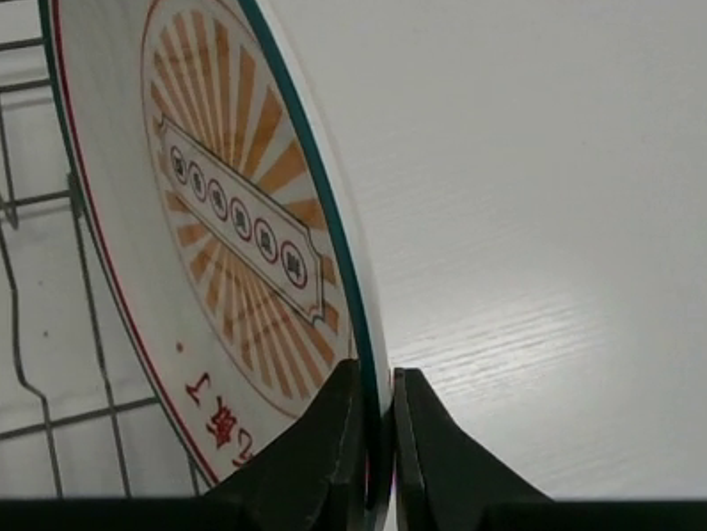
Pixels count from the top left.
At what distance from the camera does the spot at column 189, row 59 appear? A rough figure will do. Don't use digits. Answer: one hundred seventy-one millimetres
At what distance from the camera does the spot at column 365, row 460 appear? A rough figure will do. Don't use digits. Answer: one hundred sixteen millimetres
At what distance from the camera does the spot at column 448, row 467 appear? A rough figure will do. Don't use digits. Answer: eighty-nine millimetres
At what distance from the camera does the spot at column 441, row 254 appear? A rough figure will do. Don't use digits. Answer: three hundred eighty-two millimetres
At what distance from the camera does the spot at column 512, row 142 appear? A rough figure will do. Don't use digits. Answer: four hundred millimetres
